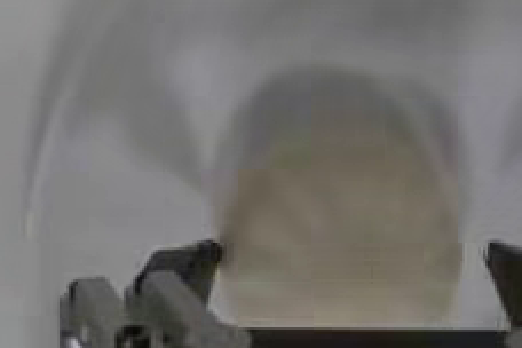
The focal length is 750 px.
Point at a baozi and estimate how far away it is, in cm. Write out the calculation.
Pixel: (339, 195)
Edge pixels: (223, 224), (456, 224)
Apparent span = 456 - 223 = 233 px
Real span ≈ 8.1 cm
Distance = focal length · real span / apparent span = 750 · 8.1 / 233 = 26.1 cm
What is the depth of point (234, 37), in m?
0.248
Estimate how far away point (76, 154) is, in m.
0.244
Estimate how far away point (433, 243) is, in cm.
26.3
